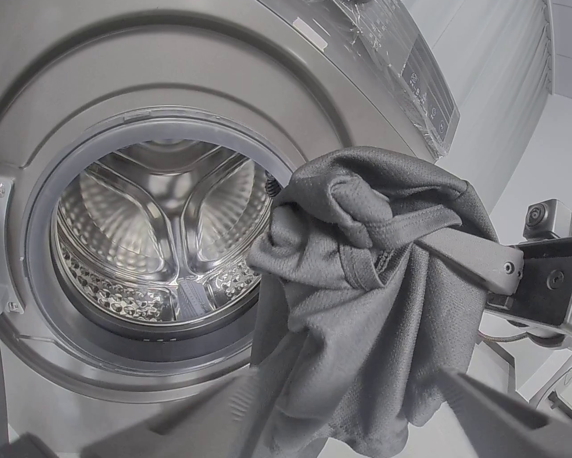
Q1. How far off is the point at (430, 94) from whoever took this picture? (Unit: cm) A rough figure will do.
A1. 25 cm.

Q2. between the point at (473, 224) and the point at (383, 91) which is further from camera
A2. The point at (383, 91).

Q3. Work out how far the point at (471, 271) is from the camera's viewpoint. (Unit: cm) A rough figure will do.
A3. 10 cm.

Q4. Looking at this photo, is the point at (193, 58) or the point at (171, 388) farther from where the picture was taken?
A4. The point at (171, 388).

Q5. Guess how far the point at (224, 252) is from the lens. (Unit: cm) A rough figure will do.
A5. 61 cm.

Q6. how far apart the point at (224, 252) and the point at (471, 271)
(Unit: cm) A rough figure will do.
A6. 58 cm.

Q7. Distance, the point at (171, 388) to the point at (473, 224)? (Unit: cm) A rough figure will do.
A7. 41 cm.

